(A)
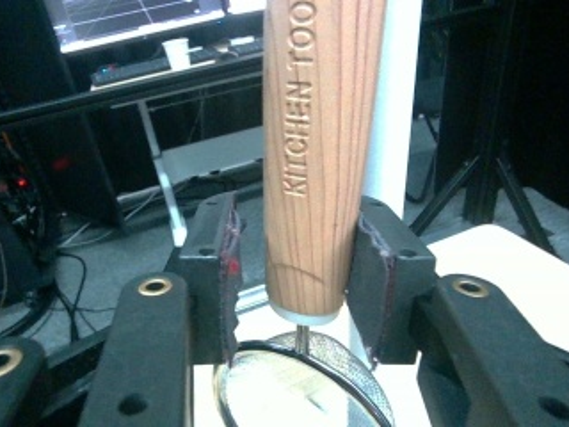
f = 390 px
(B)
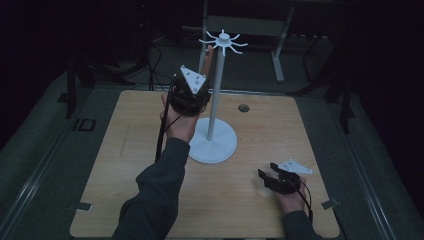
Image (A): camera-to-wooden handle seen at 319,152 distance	0.3 ft
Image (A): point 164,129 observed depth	5.4 ft
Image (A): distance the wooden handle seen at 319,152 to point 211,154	5.0 ft
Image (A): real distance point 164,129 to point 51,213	2.1 ft
